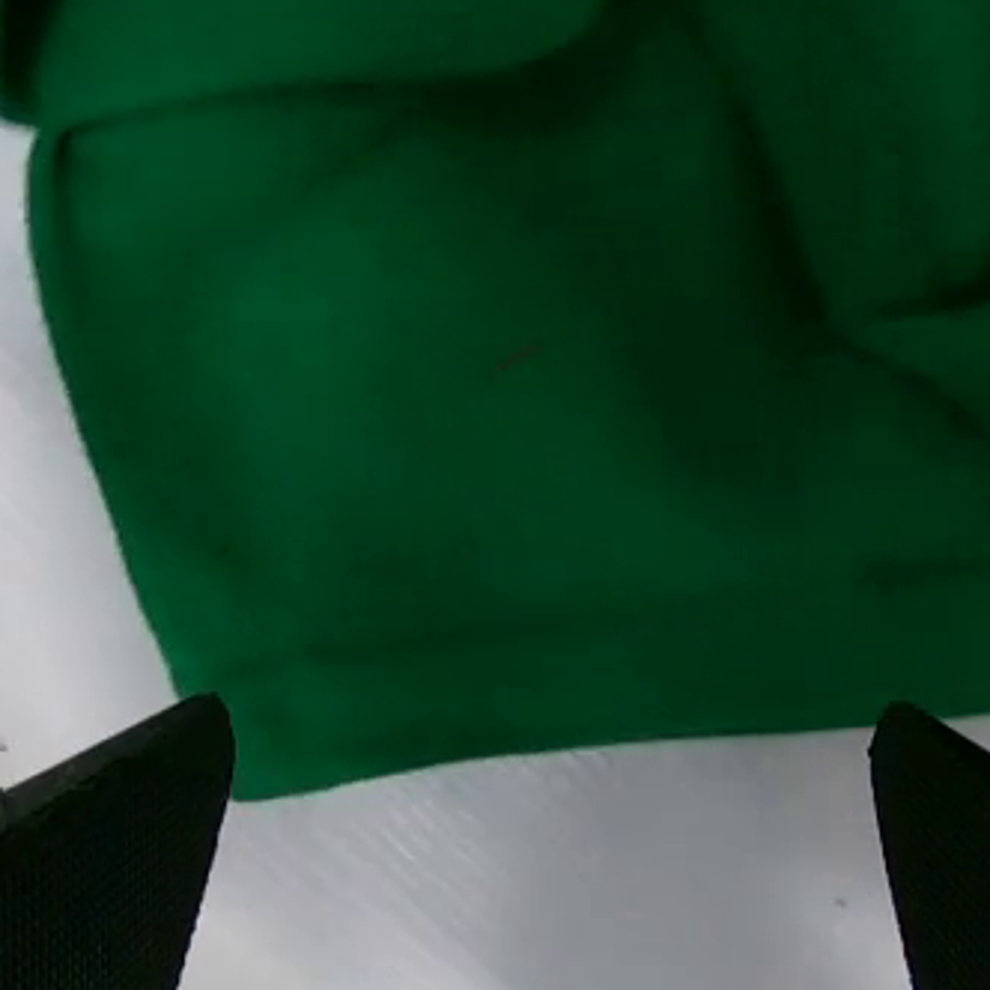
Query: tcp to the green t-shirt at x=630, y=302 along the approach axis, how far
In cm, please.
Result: Roughly 3.8 cm ahead of the tips.
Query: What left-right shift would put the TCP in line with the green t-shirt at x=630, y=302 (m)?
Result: Looks like 0.010 m to the right.
